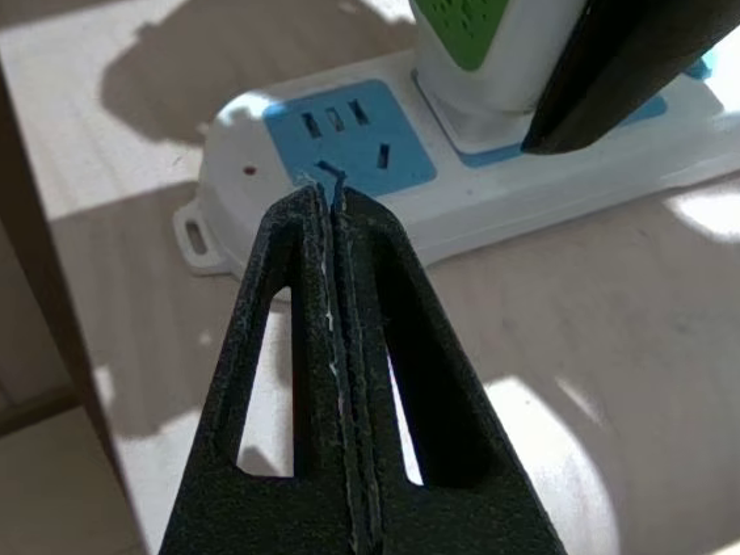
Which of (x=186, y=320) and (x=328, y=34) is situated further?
(x=328, y=34)

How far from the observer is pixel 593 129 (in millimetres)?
191

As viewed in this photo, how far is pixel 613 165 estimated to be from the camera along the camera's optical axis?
0.759 ft

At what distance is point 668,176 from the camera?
0.25m

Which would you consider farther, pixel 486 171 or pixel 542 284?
pixel 542 284

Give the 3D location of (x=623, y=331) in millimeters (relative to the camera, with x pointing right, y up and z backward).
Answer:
(68, -14, -249)

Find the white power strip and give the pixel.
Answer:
(593, 155)

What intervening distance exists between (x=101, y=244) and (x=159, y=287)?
2.3 cm

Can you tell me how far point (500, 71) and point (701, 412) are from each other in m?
0.12

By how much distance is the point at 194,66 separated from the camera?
270 mm

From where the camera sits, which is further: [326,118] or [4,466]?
[4,466]

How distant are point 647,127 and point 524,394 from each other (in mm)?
76

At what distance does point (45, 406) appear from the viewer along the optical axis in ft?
3.03

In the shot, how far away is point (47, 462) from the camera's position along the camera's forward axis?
0.91 metres

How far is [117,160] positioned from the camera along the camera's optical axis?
25.0 cm

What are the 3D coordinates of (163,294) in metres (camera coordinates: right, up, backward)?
(-0.056, -0.004, -0.230)

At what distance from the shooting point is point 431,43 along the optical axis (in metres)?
0.20

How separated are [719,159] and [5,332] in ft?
2.19
